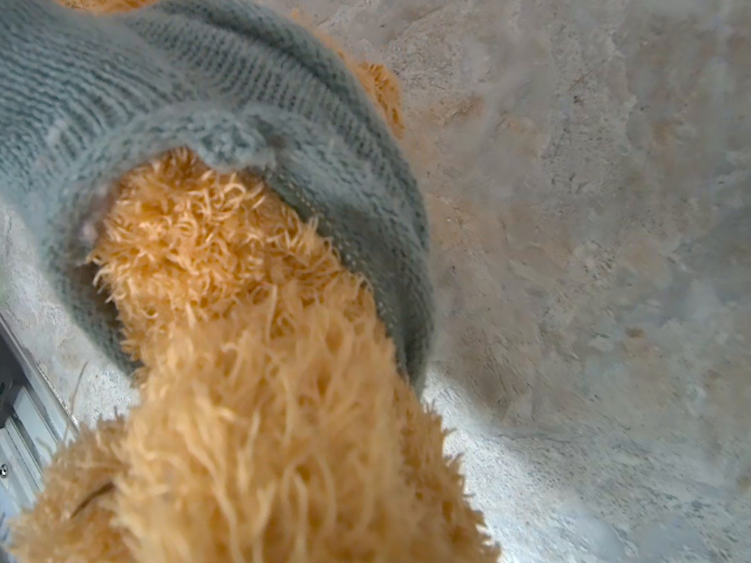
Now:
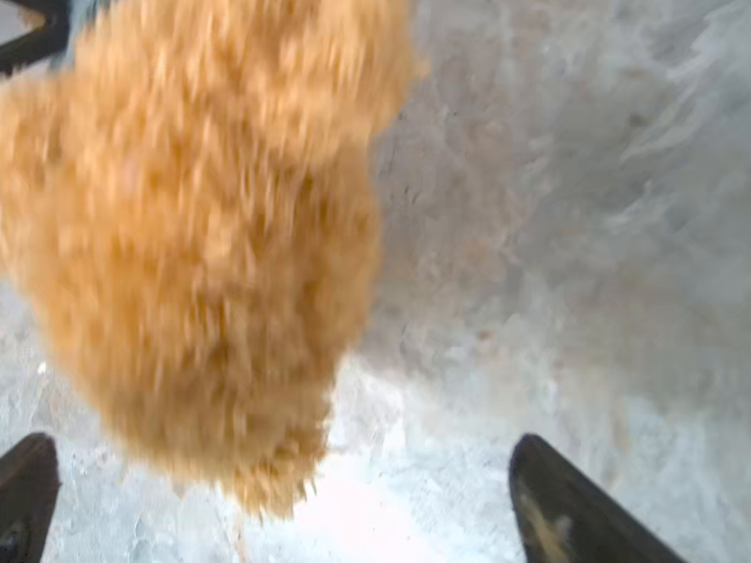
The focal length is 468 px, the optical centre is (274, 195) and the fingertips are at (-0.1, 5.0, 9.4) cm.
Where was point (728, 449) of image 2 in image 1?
out of view
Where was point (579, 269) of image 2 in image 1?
out of view
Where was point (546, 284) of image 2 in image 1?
[715, 298]
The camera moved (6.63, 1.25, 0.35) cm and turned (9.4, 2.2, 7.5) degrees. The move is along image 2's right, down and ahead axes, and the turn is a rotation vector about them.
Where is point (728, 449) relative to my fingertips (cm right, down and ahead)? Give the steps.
Match in image 1: out of view, so can't triangulate
Estimated depth: about 14.5 cm
Right of the camera: about 14.2 cm
Down from the camera: about 7.3 cm
From the fingertips = (right, down, depth) - fingertips = (14.2, 7.3, 14.5) - (-0.1, 5.0, 9.4) = (14.3, 2.3, 5.1) cm
Would closing now pinch that exact spot? no
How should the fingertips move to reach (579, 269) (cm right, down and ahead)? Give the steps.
Match in image 1: out of view, so can't triangulate
Estimated depth: about 17.4 cm
Right of the camera: about 11.4 cm
Down from the camera: about 2.6 cm
From the fingertips = (right, down, depth) - fingertips = (11.4, 2.6, 17.4) - (-0.1, 5.0, 9.4) = (11.5, -2.4, 8.0) cm
Would closing now pinch that exact spot? no
